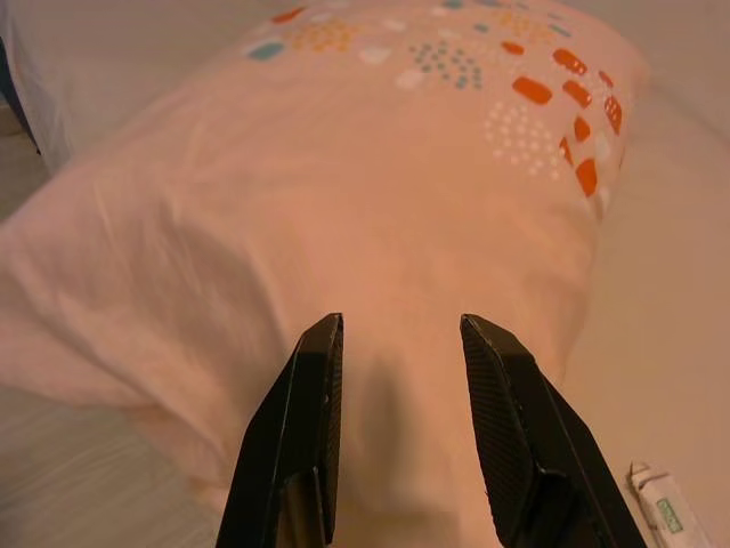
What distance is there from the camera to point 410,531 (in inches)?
8.62

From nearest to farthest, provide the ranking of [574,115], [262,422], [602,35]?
1. [262,422]
2. [574,115]
3. [602,35]

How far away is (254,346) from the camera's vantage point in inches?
9.49

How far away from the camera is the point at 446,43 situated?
36.7 centimetres

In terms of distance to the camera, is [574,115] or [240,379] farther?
[574,115]

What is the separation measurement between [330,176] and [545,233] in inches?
5.74

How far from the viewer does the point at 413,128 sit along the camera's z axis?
308 mm

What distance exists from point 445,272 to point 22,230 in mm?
257

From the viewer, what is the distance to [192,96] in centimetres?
30.9

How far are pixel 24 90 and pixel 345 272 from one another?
2.169 feet

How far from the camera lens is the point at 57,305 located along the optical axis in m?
0.278

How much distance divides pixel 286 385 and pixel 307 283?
0.157 metres

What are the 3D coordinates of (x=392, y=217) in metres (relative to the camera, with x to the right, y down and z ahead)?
(0.015, -0.032, 0.270)

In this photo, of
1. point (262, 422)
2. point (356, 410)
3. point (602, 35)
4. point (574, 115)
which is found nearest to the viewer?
point (262, 422)

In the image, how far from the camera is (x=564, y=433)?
75mm

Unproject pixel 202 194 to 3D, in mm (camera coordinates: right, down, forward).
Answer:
(-94, -45, 264)

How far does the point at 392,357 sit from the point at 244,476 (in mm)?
169

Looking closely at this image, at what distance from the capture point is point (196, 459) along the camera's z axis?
0.870 ft

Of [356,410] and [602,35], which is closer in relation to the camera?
[356,410]

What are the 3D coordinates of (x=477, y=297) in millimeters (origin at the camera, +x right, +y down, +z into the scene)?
(63, 14, 263)

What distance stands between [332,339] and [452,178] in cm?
22.0

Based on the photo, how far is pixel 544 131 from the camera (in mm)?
338

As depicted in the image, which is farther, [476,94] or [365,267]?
[476,94]
